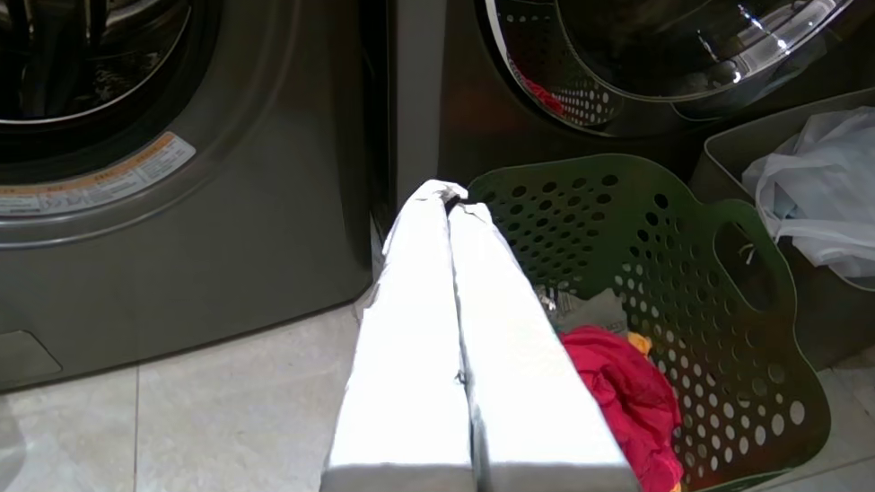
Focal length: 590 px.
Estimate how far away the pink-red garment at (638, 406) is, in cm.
70.4
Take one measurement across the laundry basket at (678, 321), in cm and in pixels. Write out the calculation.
Physical size ≈ 38.1 cm
Opposite edges: (589, 157), (764, 481)
Size in pixels = √((764 - 589)² + (481 - 157)²) = 368 px
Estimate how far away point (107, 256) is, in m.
0.679
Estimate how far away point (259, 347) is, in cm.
88.2
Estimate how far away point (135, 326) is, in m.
0.786
